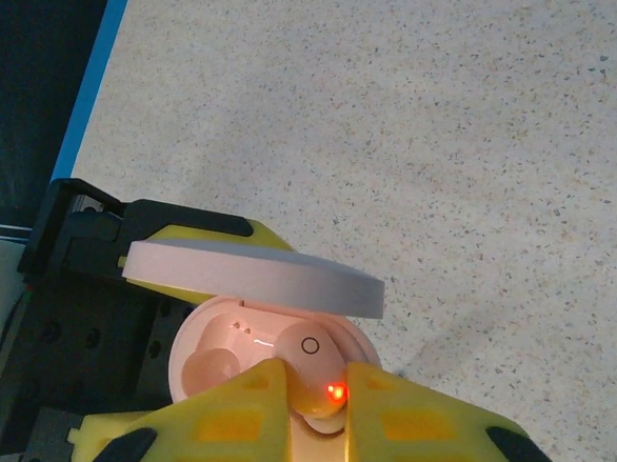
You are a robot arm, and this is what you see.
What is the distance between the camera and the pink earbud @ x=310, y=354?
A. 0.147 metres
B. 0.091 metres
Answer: B.
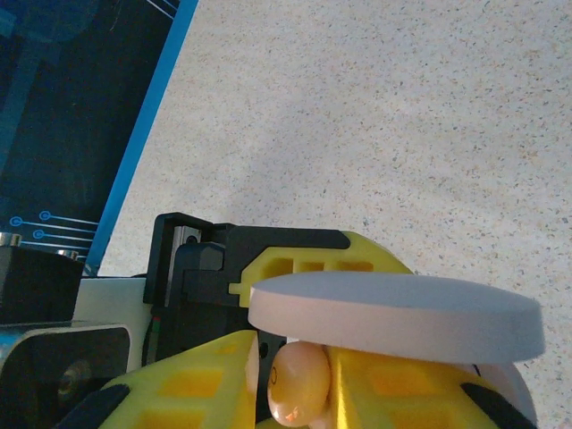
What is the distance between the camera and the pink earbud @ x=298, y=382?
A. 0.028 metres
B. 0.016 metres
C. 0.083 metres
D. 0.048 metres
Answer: C.
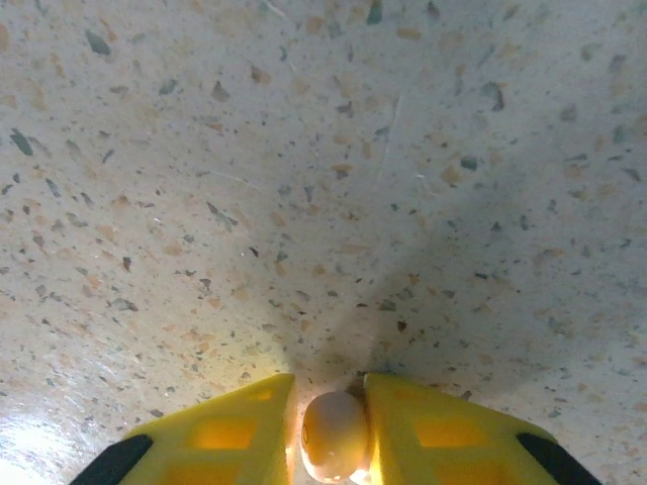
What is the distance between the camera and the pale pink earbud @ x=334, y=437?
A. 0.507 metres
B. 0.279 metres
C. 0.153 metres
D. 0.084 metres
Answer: D.
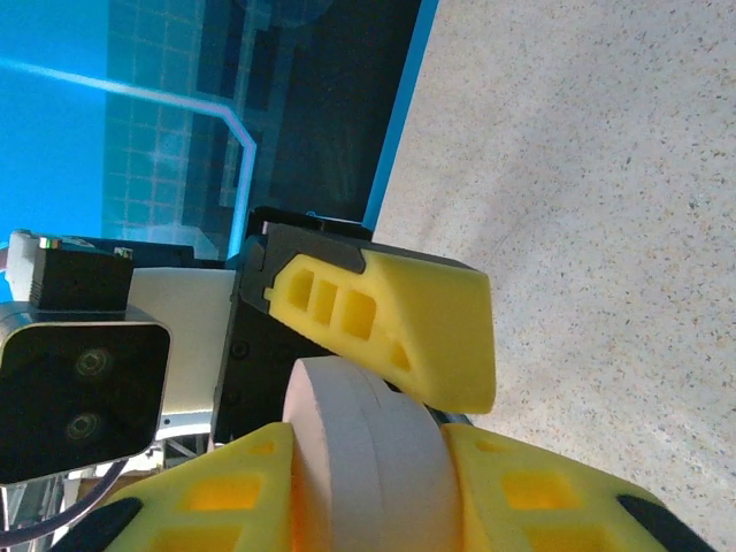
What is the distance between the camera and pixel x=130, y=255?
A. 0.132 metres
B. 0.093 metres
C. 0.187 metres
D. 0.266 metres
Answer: A.
